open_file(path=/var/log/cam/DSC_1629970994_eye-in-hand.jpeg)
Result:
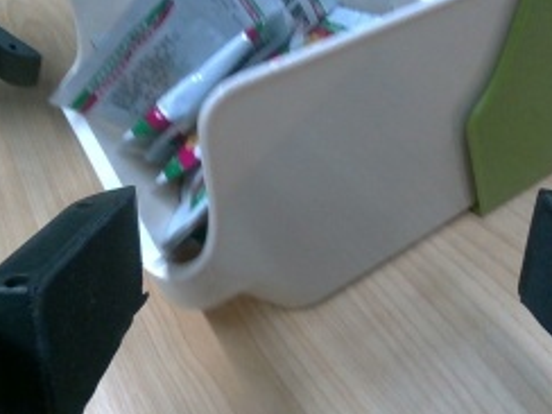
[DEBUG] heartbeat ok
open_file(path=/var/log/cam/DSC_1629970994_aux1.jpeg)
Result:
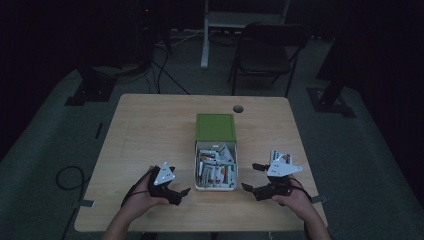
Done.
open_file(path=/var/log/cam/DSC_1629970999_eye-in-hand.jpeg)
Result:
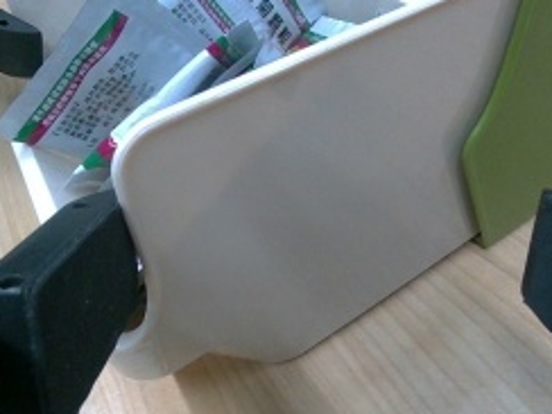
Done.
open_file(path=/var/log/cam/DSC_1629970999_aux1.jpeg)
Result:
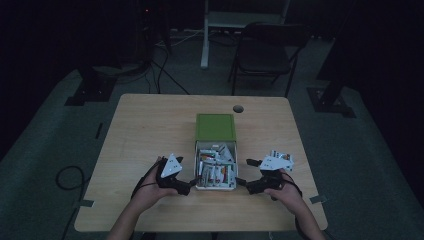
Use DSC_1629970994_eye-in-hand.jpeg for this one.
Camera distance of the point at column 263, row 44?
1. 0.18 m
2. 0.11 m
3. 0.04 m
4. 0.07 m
1
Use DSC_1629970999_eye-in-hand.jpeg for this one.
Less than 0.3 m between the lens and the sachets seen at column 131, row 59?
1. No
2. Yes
2
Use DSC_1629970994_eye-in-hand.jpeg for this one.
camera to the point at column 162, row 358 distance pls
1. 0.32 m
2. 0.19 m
2
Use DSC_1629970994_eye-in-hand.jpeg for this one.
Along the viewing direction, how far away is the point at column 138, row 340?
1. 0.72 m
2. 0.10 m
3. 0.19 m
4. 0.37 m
3
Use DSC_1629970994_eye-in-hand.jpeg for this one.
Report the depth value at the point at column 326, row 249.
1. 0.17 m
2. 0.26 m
1
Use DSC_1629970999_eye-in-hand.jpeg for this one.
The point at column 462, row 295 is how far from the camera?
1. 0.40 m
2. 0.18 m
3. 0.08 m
2
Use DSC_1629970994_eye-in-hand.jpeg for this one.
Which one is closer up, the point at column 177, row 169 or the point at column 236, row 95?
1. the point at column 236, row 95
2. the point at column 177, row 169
1
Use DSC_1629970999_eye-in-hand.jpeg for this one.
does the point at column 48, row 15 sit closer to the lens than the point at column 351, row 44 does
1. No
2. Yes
1
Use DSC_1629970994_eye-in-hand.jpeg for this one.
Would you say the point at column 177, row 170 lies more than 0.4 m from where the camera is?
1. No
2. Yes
1
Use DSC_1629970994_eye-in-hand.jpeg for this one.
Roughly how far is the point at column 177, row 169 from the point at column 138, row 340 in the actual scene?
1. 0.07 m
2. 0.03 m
1
